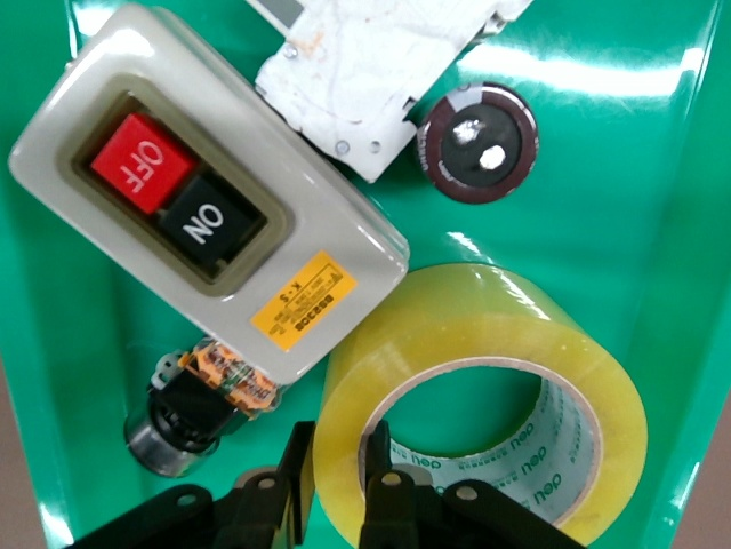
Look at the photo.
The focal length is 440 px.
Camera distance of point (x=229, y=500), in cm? 11.6 cm
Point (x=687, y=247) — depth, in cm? 16.3 cm
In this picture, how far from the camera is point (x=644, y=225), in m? 0.170 m
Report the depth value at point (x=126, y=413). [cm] 18.8 cm
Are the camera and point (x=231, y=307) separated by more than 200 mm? No
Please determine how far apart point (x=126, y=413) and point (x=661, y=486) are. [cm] 22.6 cm
